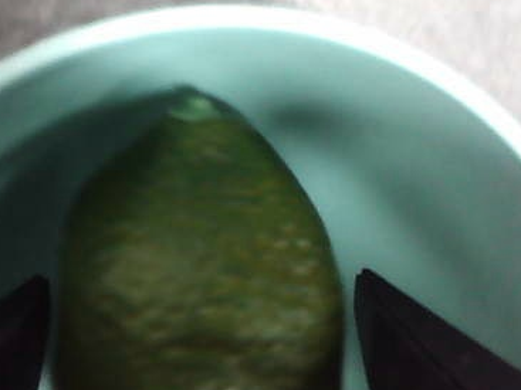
Prompt: Distance of the dull green avocado from the gripper fingertips in mm?
Response: 29 mm

Prompt: What's the distance from my viewpoint to the pale teal bowl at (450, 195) in mm?
Response: 115 mm

Prompt: In the wrist-mounted camera's frame, is an up or a down shift needed to point at the pale teal bowl?
Response: Up

Prompt: I'm aiming for the pale teal bowl: left or right from here?
Response: Right

